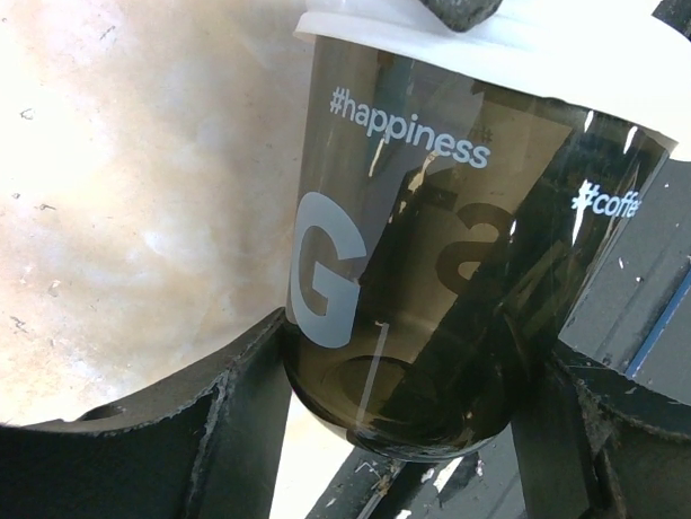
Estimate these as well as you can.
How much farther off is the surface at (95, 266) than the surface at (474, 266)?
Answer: 5.1 centimetres.
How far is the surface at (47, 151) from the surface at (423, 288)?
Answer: 10.2 centimetres.
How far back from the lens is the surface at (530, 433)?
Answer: 11.1 centimetres.
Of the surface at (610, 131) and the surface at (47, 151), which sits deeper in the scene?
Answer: The surface at (47, 151).
